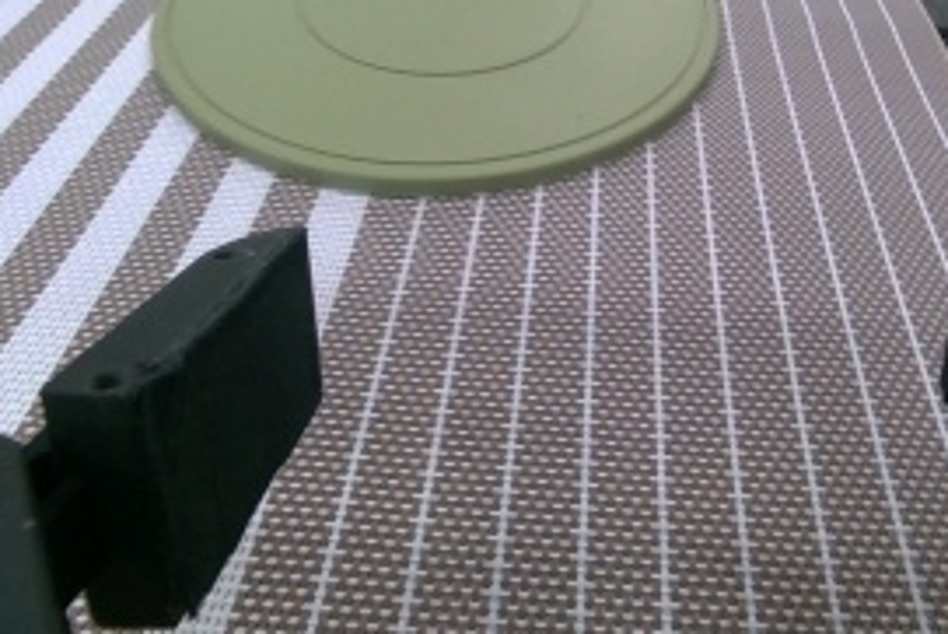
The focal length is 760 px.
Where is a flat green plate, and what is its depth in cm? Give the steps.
Location: (432, 36)
Edges: (155, 40), (718, 40)
Apparent span = 718 - 155 = 563 px
Real span ~ 15.3 cm
Distance from the camera = focal length * real span / apparent span = 760 * 15.3 / 563 = 20.7 cm
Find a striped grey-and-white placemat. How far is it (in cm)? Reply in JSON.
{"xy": [669, 376], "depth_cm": 14.2}
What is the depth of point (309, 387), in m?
0.094
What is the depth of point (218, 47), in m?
0.200
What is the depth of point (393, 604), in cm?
11.2
